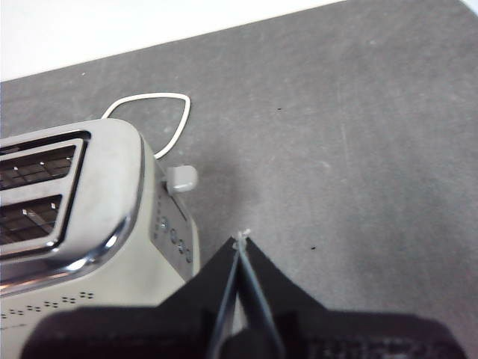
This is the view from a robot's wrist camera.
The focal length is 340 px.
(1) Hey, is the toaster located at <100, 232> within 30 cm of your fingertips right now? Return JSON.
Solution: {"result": true}
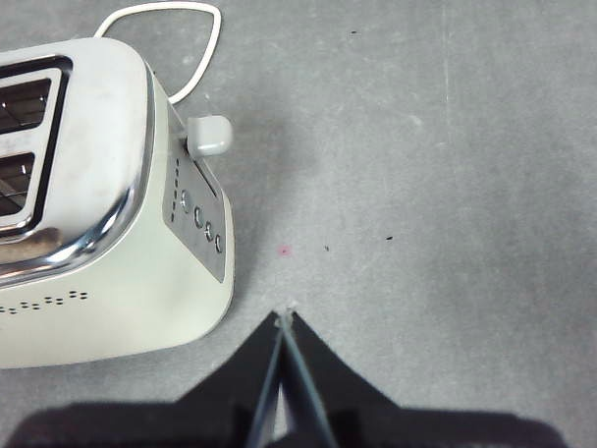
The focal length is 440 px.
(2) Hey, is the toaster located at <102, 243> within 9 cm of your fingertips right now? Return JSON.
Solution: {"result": false}
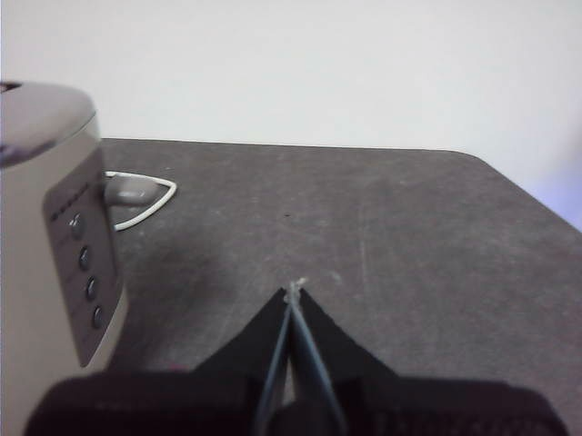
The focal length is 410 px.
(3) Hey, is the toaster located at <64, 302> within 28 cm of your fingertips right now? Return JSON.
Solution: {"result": true}
